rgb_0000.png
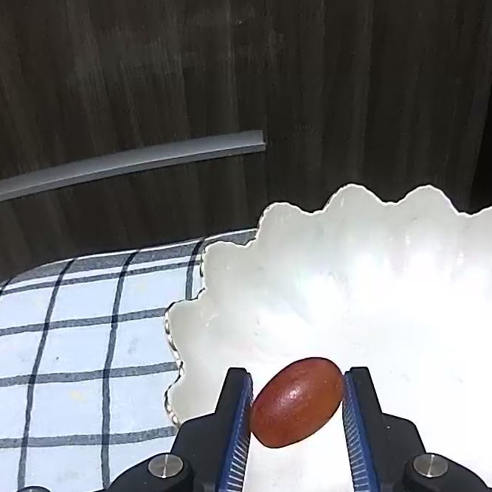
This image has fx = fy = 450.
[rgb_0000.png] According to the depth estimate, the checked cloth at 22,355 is 30 cm from the camera.
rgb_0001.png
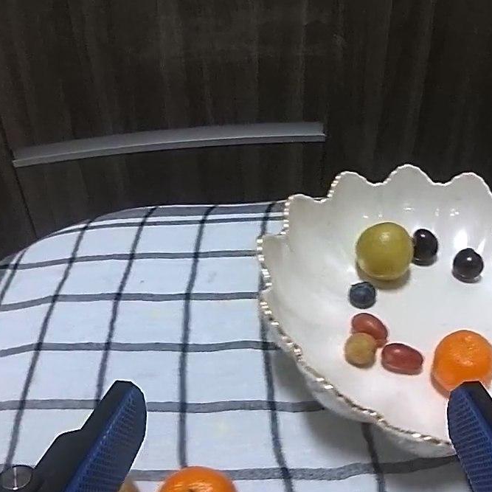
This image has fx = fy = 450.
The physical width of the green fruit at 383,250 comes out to 5 cm.
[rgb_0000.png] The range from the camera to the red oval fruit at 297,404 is 11 cm.
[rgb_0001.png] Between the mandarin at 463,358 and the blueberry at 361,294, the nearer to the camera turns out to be the mandarin.
